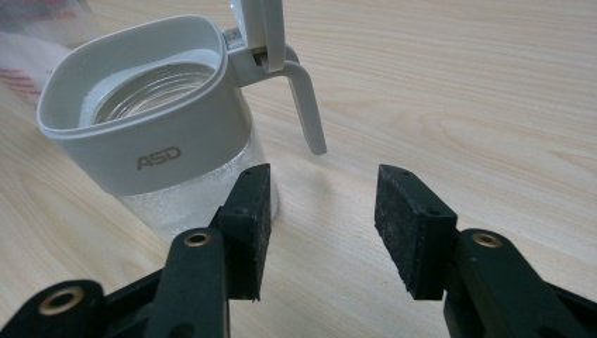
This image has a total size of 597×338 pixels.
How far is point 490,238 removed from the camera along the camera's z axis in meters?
0.069

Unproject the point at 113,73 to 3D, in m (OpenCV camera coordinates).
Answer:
(-0.092, -0.047, 0.151)

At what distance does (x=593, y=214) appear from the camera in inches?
6.49

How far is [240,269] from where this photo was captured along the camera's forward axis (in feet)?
0.239

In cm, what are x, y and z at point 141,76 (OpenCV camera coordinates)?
(-8.0, -4.7, 15.6)

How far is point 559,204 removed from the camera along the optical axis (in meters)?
0.171

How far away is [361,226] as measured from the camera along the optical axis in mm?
179

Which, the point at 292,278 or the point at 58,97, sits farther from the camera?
the point at 292,278

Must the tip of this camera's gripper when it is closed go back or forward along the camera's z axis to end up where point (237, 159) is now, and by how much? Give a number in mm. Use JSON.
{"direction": "forward", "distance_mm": 23}

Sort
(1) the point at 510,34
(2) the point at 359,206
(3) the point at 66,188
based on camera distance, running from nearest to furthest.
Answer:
1. (2) the point at 359,206
2. (3) the point at 66,188
3. (1) the point at 510,34

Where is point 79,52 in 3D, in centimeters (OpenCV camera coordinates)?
(-10.1, -5.3, 14.0)

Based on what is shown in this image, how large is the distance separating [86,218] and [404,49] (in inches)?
11.57

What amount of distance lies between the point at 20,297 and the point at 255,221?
0.654 ft

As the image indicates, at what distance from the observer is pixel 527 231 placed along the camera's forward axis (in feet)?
0.538

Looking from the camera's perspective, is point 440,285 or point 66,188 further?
point 66,188

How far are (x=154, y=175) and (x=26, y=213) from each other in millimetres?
177

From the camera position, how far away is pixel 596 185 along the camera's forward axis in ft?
0.575

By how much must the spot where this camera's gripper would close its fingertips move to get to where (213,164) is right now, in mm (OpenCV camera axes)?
(-44, -8, 14)

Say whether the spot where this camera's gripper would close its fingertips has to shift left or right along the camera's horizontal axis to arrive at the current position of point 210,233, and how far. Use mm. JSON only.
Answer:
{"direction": "left", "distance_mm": 29}

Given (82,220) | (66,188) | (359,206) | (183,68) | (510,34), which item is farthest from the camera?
(510,34)

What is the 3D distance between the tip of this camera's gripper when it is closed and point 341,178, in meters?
0.092

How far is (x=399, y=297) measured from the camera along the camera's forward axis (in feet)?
0.498

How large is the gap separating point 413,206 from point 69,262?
0.696ft

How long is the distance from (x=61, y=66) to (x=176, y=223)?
8.5cm

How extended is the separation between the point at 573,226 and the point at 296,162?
0.162m

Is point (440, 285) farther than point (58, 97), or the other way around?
point (58, 97)

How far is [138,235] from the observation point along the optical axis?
195 mm
